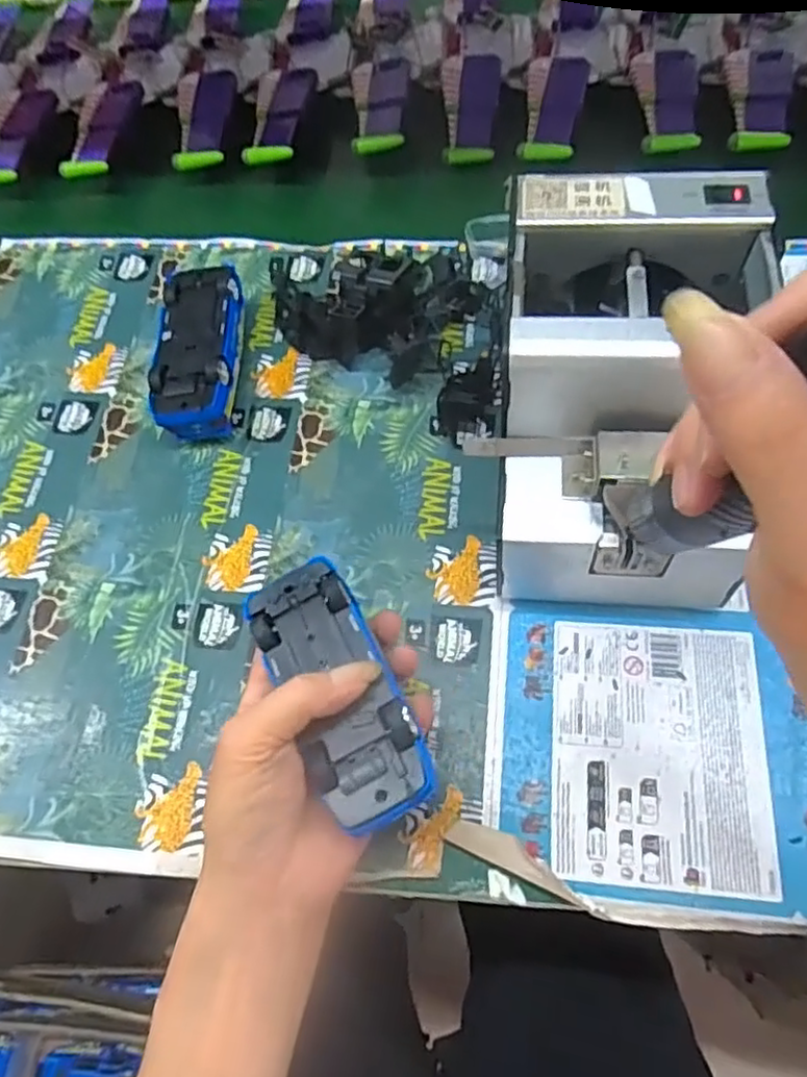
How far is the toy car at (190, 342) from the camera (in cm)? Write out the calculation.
Edges: (199, 267), (191, 442)
Physical span ≈ 12.1 cm
Apparent span = √((199 − 191)² + (442 − 267)²) = 175 px
Focal length ≈ 680 px
Depth = focal length × physical span ÷ apparent span = 680 × 12.1 ÷ 175 = 47.0 cm
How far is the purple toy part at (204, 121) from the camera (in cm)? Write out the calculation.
Edges: (209, 71), (201, 170)
Physical span ≈ 8.7 cm
Apparent span = √((209 − 201)² + (170 − 71)²) = 99 px
Depth = focal length × physical span ÷ apparent span = 680 × 8.7 ÷ 99 = 59.8 cm
